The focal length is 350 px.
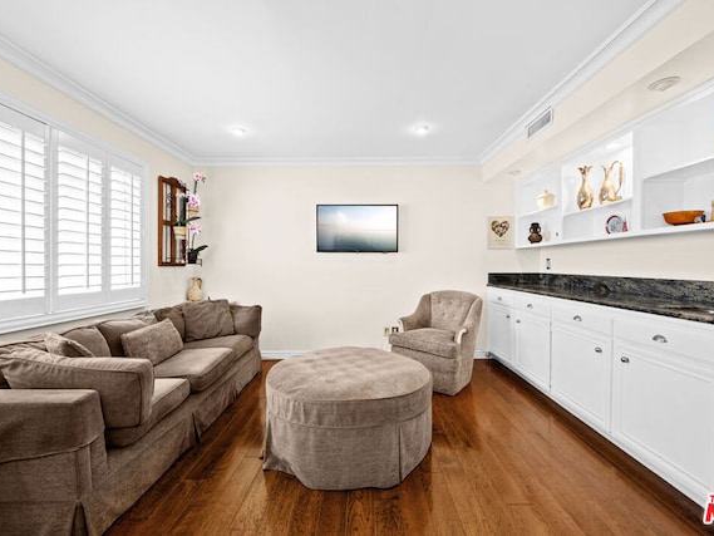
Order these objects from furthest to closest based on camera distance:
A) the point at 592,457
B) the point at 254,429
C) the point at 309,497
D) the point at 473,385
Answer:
the point at 473,385 → the point at 254,429 → the point at 592,457 → the point at 309,497

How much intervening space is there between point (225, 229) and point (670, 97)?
14.4ft

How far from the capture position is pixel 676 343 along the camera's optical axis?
1.80m

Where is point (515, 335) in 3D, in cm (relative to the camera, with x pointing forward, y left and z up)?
(368, -167, -71)

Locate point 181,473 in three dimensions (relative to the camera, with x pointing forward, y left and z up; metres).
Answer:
(2.11, 1.04, -1.22)

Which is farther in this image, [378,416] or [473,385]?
[473,385]

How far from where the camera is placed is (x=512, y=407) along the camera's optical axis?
118 inches

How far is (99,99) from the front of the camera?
290cm

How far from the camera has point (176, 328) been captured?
11.0 ft

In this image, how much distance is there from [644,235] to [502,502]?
2.16 metres

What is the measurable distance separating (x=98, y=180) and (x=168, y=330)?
1.38 metres

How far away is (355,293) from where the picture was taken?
4489 mm

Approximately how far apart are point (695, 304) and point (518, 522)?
1.88 metres

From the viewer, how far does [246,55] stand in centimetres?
229

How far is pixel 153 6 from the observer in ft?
6.12

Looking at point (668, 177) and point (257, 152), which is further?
point (257, 152)

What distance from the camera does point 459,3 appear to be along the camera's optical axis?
5.97 feet

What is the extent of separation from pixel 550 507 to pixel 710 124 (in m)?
2.58

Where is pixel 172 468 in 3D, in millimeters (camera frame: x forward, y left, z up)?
(2162, 1120, -1220)

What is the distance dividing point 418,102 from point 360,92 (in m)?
0.51

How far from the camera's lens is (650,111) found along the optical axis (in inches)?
96.4

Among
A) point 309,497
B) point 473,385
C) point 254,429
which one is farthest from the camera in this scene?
point 473,385
